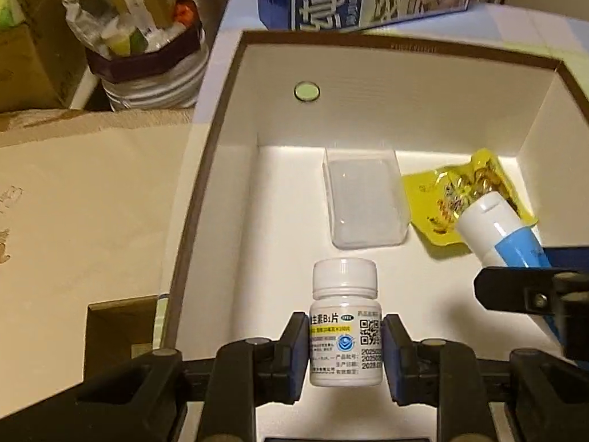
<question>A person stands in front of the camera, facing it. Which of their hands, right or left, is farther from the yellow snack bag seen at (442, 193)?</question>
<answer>Right</answer>
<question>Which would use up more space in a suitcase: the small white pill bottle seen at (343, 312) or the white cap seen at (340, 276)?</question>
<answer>The small white pill bottle</answer>
